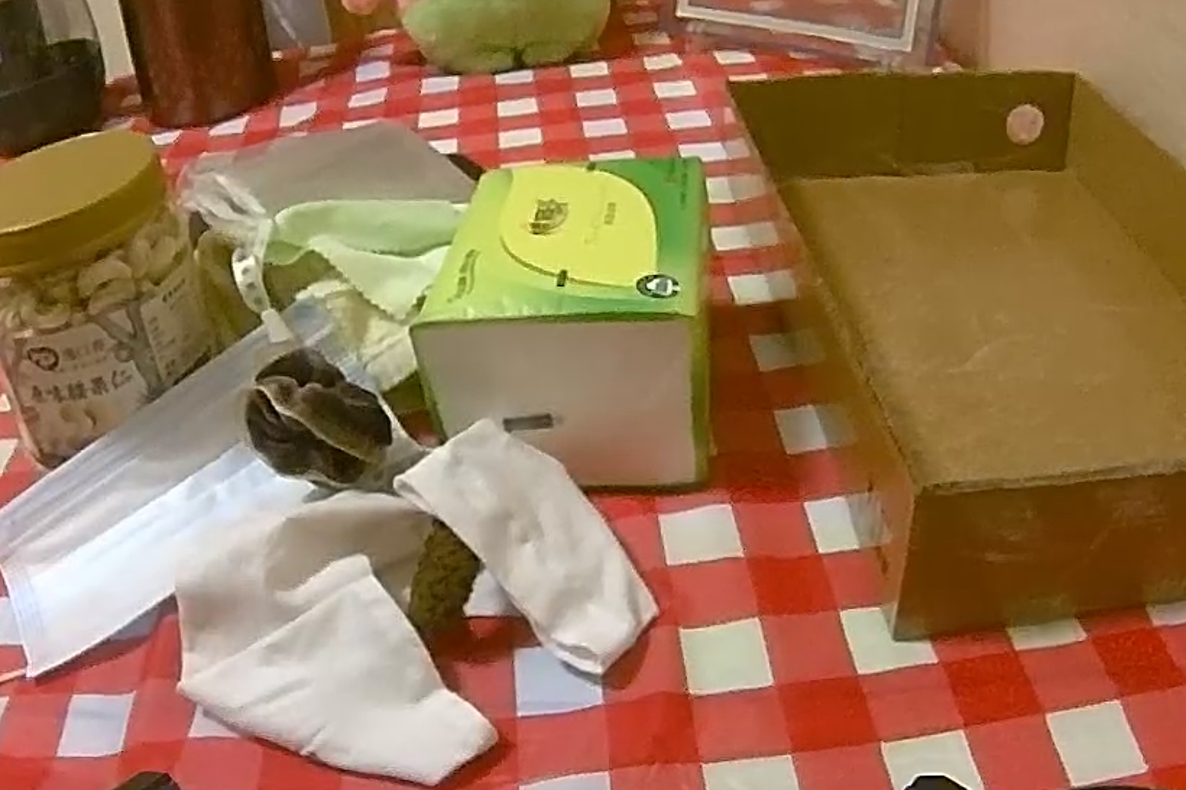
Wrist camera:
the tissue box at x=563, y=310 width: 0.099m
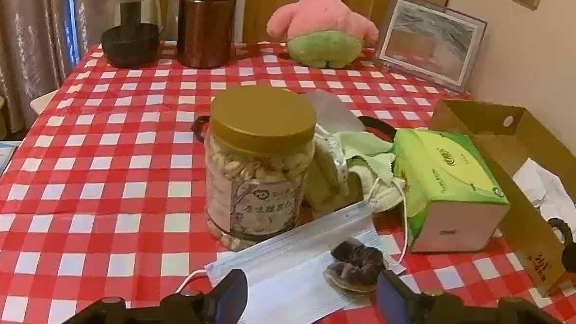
the nut jar at x=259, y=147 width: 0.095m
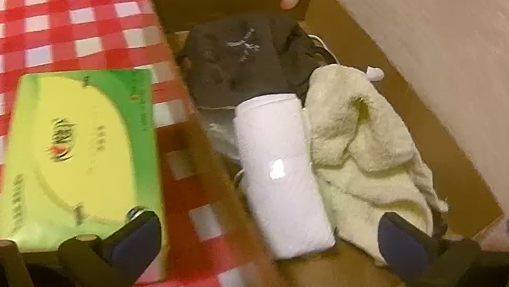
the white towel at x=281, y=189 width: 0.050m
